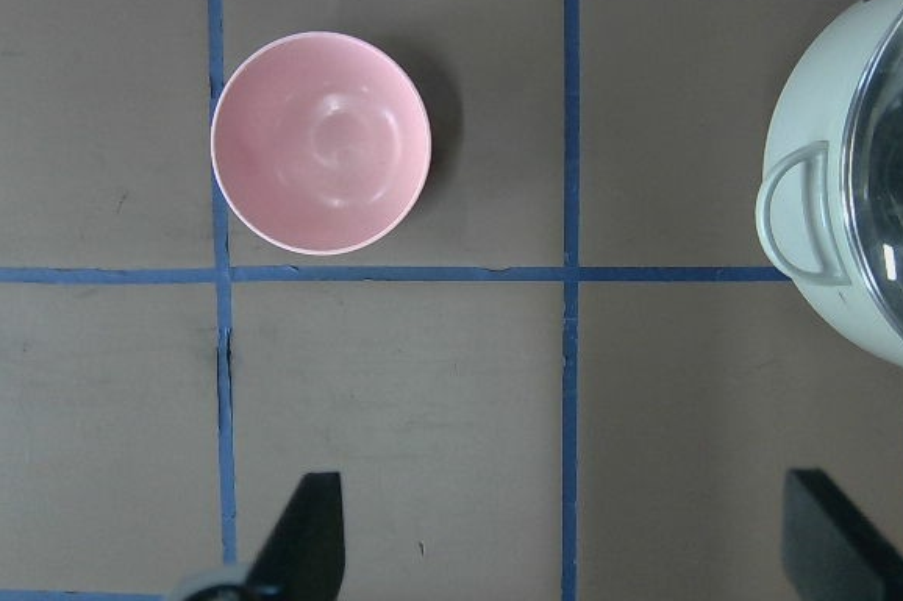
**Question:** Should the TCP slide left or right to align with the small pink bowl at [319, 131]?
**Answer:** Left.

**Question:** Is it an upward or downward move in the gripper's image to point at the small pink bowl?
**Answer:** Up.

**Question:** distance from camera to the small pink bowl?
**Answer:** Roughly 0.483 meters.

